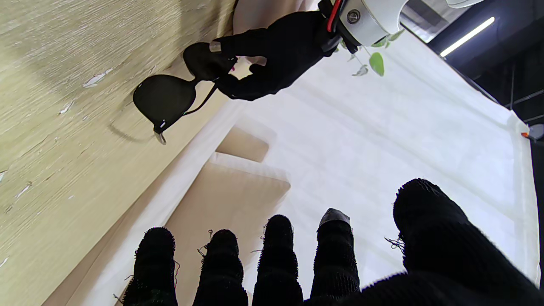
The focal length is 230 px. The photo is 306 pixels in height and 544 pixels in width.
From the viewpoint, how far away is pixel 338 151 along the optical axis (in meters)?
0.683

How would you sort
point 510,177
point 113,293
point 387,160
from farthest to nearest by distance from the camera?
point 510,177 > point 387,160 > point 113,293

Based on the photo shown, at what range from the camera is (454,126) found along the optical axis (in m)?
0.913

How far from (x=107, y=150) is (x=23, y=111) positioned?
12.7 cm

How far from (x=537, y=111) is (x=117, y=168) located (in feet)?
12.836

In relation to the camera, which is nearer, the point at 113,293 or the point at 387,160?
the point at 113,293

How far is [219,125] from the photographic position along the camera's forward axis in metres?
0.621

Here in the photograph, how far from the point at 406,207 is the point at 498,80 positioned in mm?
4540

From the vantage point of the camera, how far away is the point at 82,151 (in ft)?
0.766

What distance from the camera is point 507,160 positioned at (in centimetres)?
90.9

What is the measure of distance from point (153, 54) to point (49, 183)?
159 millimetres

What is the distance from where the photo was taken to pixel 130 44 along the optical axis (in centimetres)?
19.9

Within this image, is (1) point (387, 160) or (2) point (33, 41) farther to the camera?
(1) point (387, 160)

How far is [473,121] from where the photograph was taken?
96.8 centimetres

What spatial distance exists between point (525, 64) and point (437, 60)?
332.9cm

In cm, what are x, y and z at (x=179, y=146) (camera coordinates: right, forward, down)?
(-19.8, 52.4, -1.4)

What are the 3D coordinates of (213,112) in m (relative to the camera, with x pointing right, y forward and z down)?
(-0.136, 0.576, -0.100)

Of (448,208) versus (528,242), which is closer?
(448,208)

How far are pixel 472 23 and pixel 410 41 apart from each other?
3.124 m

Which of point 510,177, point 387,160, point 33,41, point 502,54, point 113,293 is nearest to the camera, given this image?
point 33,41

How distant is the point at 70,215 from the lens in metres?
0.290

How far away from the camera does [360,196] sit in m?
0.643

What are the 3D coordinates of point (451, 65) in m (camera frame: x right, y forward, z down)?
(0.850, 1.064, -0.403)
